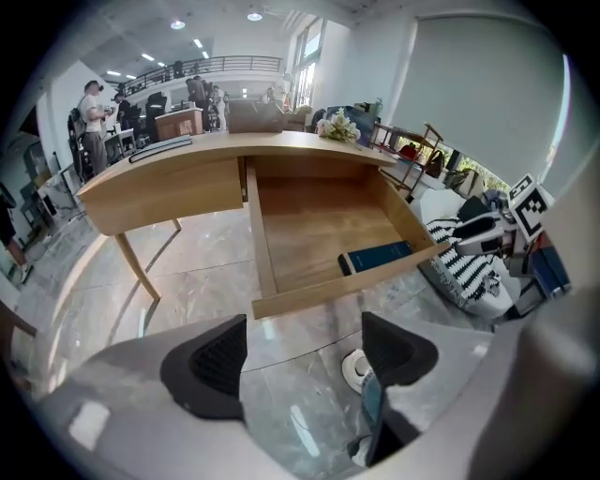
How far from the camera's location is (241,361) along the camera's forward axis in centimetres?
6.6

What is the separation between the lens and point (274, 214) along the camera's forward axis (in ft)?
0.86

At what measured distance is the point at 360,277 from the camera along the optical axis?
146 millimetres

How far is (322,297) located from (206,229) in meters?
0.76

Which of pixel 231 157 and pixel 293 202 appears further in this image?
pixel 293 202

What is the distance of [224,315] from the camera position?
0.40 meters

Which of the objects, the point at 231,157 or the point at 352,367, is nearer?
the point at 231,157

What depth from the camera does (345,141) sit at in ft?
1.56

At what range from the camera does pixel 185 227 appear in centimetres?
64.4

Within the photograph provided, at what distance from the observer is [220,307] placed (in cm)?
41.4

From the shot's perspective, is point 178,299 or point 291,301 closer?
point 291,301

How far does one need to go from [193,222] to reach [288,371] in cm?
84.1

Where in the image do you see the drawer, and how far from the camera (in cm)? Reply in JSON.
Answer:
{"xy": [308, 234], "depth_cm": 25.3}

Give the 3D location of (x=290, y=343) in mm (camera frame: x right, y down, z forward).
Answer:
(-43, 296, 370)

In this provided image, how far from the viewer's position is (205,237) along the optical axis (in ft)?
2.02

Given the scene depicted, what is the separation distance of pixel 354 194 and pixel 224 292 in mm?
530

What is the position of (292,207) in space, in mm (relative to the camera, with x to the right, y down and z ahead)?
(-24, -75, 281)

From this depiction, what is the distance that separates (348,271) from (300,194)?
198 mm
